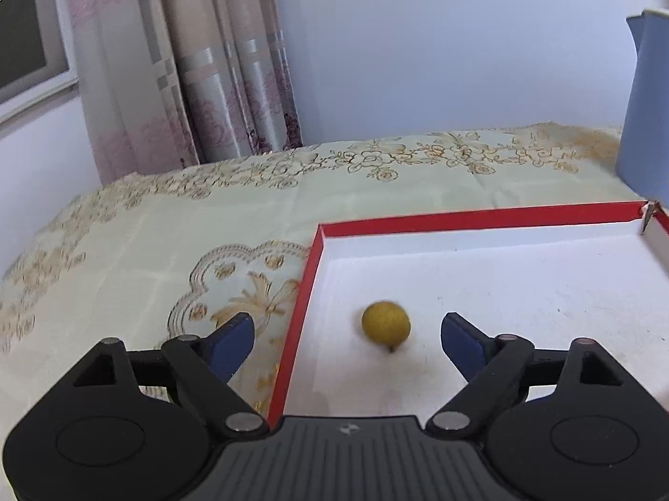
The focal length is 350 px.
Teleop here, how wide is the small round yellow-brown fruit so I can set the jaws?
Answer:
My estimate is 0.032 meters.
